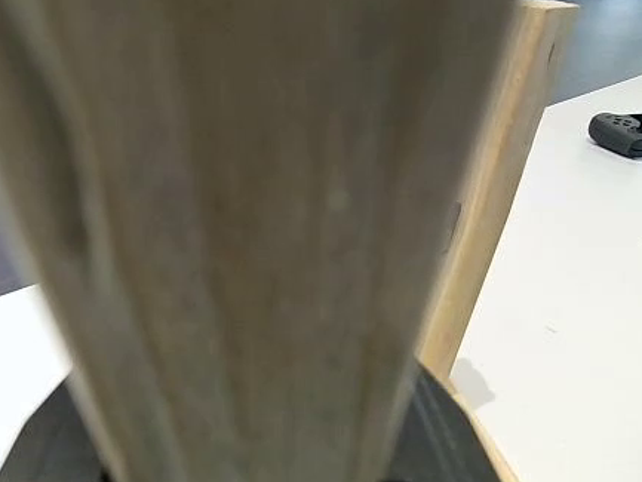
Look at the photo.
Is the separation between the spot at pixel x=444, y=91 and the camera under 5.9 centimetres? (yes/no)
Yes.

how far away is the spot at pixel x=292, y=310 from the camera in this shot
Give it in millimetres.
It's 50 millimetres away.

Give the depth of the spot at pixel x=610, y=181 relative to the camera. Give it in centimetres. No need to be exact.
57 centimetres from the camera.

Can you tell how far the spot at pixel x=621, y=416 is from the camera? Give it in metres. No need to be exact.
Maybe 0.29 metres.

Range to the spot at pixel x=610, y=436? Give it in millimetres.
Around 278 millimetres.

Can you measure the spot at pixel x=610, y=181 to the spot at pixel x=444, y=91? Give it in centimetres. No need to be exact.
I get 61 centimetres.

